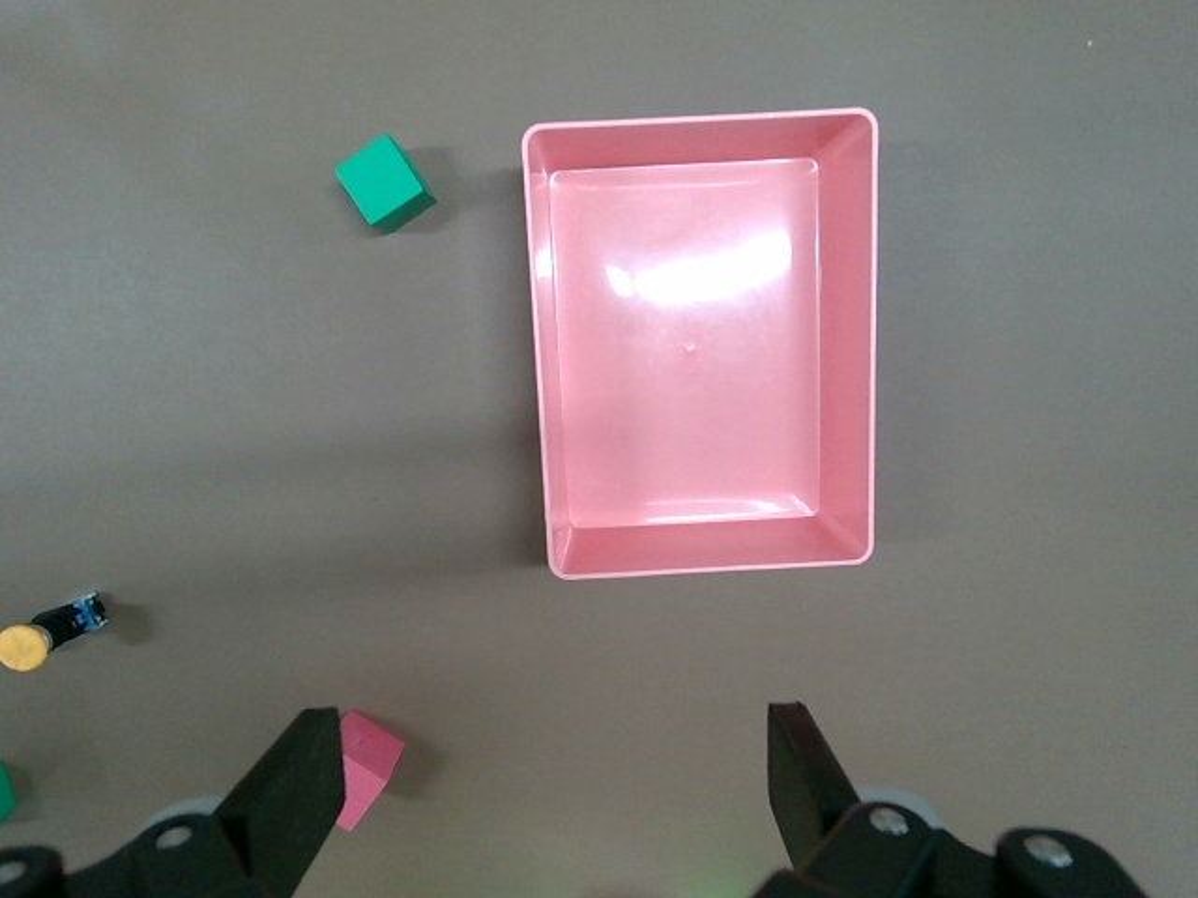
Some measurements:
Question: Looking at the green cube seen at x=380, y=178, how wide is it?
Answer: To grasp the green cube seen at x=380, y=178, the gripper must open about 52 millimetres.

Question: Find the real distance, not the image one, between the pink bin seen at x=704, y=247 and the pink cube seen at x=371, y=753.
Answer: The distance from the pink bin seen at x=704, y=247 to the pink cube seen at x=371, y=753 is 518 millimetres.

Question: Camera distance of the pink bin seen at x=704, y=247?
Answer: As far as I can tell, the pink bin seen at x=704, y=247 is 593 millimetres from the camera.

